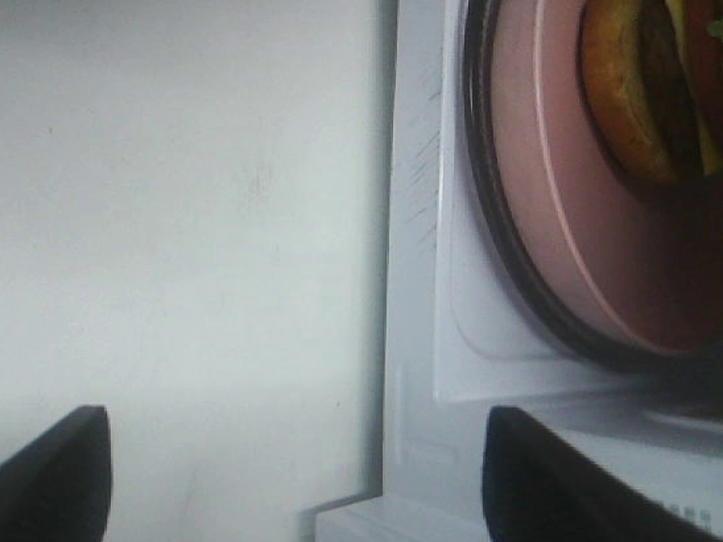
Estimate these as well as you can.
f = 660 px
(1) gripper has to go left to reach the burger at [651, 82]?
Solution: No
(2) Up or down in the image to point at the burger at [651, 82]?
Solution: Up
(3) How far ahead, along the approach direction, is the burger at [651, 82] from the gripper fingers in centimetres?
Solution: Roughly 17.4 centimetres
